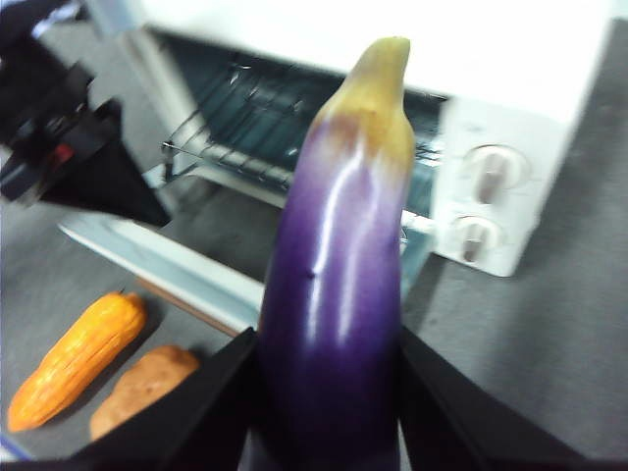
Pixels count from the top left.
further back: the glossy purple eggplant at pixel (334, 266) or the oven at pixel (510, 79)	The oven.
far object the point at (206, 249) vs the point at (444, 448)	The point at (206, 249).
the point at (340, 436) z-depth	9.0 cm.
